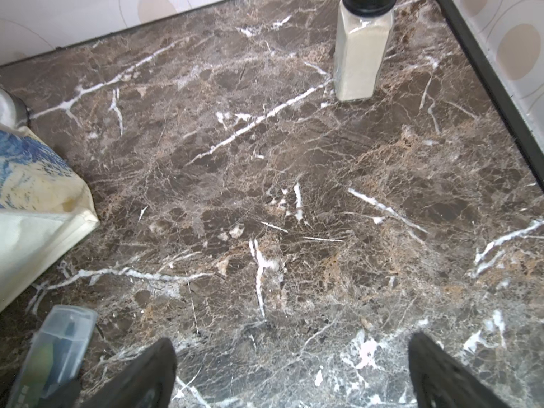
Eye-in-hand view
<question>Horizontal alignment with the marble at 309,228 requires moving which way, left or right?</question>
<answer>right</answer>
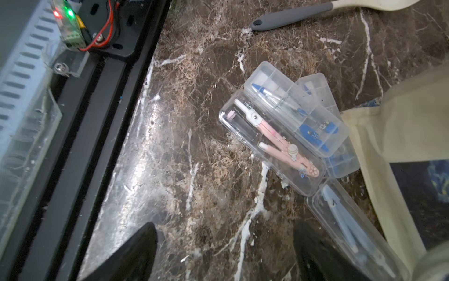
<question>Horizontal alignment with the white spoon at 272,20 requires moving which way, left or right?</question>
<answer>right</answer>
